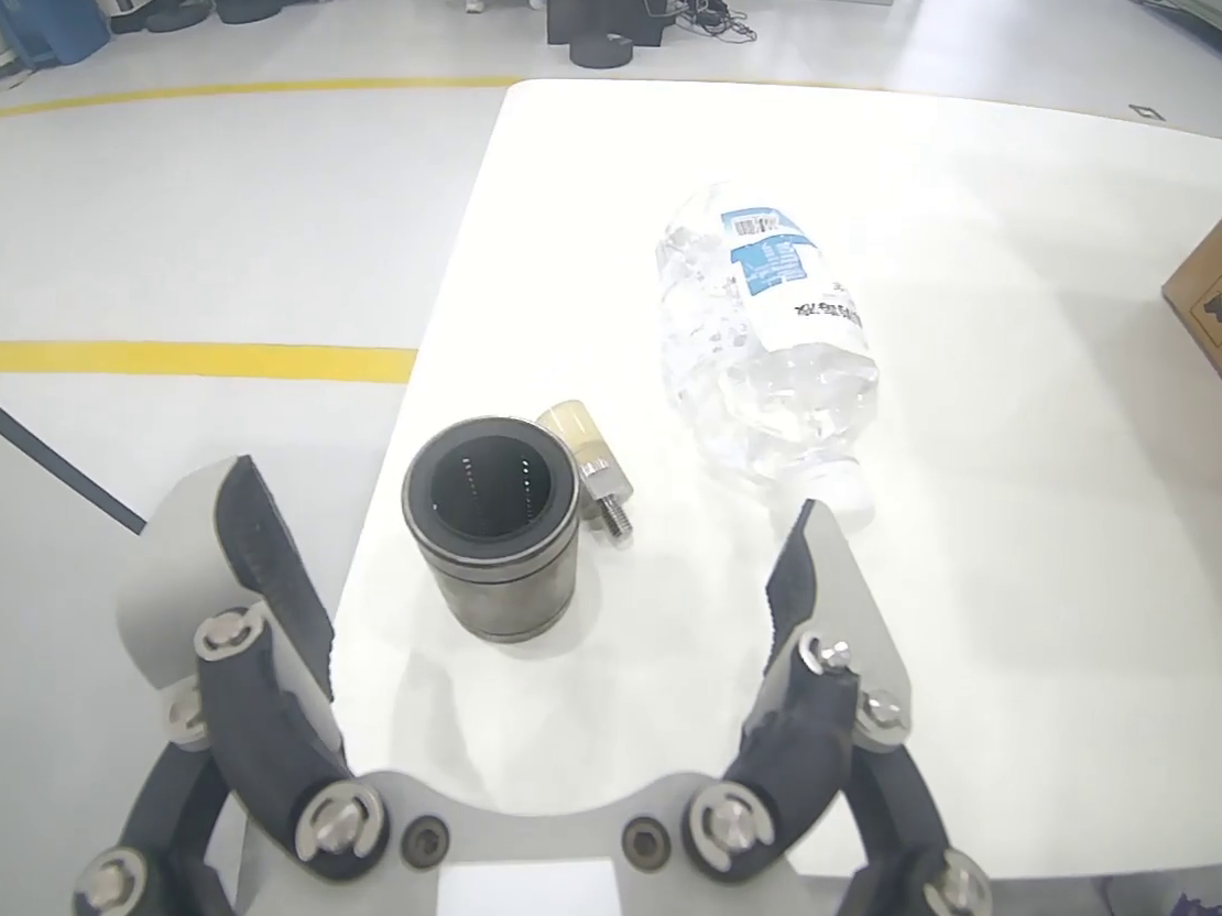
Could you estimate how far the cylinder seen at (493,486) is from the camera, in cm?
About 17.1 centimeters
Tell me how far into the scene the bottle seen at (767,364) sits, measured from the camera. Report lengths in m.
About 0.207 meters
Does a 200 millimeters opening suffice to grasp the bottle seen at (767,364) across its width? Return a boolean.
True
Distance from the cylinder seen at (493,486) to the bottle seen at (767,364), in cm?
About 12.0 centimeters
